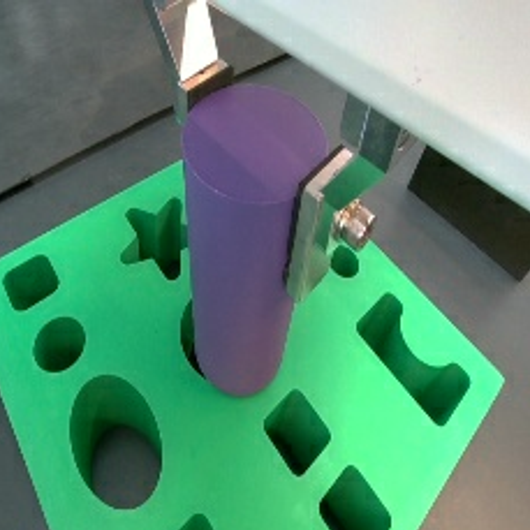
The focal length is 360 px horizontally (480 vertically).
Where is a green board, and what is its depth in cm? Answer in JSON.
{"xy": [320, 480], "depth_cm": 17.5}
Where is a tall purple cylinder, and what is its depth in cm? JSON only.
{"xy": [246, 149], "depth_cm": 12.1}
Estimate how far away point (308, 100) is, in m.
0.43
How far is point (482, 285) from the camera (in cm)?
31.7
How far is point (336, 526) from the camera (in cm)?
21.4
